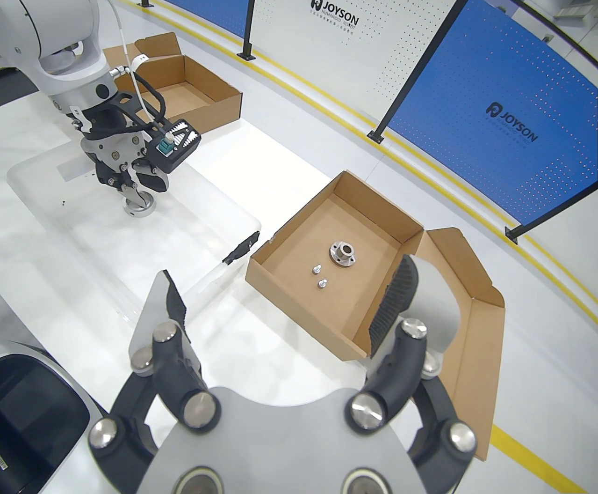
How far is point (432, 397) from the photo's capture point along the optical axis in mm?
75

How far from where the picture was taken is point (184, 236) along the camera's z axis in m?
0.38

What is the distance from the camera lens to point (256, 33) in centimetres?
172.3

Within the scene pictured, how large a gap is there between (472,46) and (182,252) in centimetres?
194.9

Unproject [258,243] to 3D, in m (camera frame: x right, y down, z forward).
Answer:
(-0.076, -0.001, 0.415)

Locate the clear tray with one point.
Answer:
(187, 205)

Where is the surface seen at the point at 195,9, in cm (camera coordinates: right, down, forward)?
(-90.3, -208.7, 179.3)

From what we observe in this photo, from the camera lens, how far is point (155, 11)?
183.9 cm

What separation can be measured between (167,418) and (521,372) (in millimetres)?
1792

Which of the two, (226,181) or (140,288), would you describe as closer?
(140,288)

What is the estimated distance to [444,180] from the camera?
1.85 metres

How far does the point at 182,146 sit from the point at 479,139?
2.04m

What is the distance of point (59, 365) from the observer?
0.25 m

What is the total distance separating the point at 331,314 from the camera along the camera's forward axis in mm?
386

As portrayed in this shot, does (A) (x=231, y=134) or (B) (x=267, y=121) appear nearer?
(A) (x=231, y=134)

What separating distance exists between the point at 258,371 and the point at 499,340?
464mm

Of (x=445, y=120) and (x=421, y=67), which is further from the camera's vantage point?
(x=445, y=120)

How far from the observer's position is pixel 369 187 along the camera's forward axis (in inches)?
19.21
